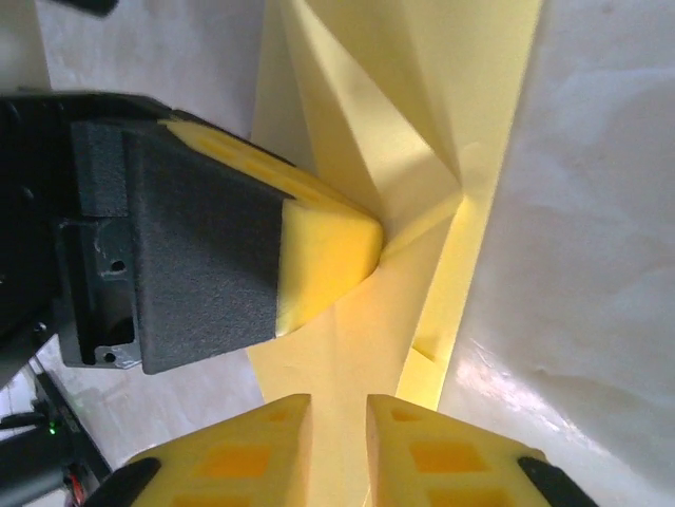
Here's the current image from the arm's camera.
- Judging from the image, how far is the surface at (432, 368) from the surface at (603, 131)? A rough figure will do. Say it as you would aloud.
- Seven centimetres
- Judging from the image, how far is the surface at (405, 379) from the surface at (174, 381)? A rough figure will do. Say it as you would aloud.
- Sixteen centimetres
- Judging from the image, how far is the surface at (456, 52) from the surface at (605, 419)? A rough figure will do. Say it as you would aloud.
- Nine centimetres
- Camera-to-surface at (432, 240) range? A rough figure will do. Say it as you would aloud.
- Eleven centimetres
- From where this photo was taken, how far away is the surface at (174, 381)? A rough figure will do. Say it as you would aloud.
- Twenty-three centimetres
- Does the camera see the surface at (603, 131) at a greater distance than the surface at (432, 368)? Write 1 for yes and 0 for no.
- 0
